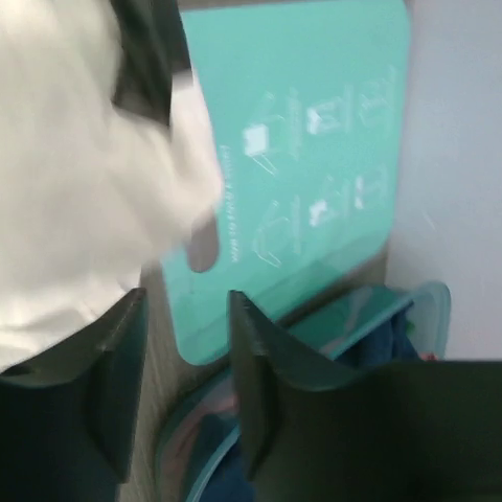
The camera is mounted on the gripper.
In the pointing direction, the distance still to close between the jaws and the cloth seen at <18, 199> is 0.068 m.
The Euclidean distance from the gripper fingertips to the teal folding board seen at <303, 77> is 0.235 m.
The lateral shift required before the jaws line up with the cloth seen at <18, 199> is 0.085 m to the left.
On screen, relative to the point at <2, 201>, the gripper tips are lower.
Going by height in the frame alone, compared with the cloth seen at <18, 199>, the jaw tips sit lower.
